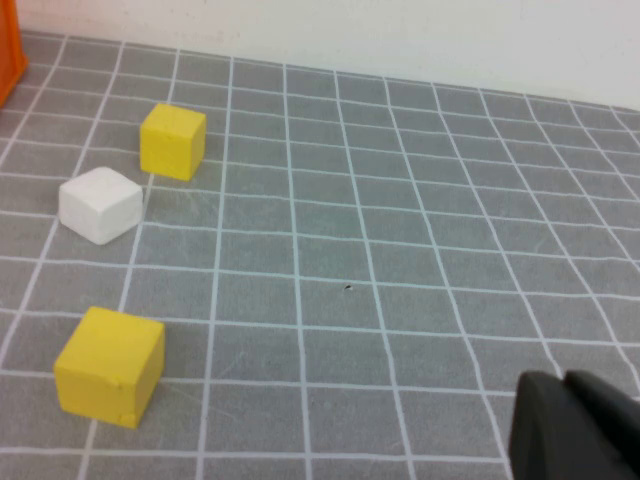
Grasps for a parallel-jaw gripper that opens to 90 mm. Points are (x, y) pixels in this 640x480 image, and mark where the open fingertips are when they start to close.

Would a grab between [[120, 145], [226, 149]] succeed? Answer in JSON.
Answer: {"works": true}

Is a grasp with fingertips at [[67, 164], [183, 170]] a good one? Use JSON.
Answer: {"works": false, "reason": "finger_hits_object"}

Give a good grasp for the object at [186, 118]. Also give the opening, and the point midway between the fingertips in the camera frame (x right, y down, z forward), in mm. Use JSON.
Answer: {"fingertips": [[133, 145], [214, 163]], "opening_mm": 57, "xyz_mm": [-102, -71, 432]}

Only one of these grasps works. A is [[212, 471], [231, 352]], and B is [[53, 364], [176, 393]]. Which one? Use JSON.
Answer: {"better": "B", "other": "misses"}

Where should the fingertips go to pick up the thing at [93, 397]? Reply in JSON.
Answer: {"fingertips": [[35, 381], [187, 381]]}

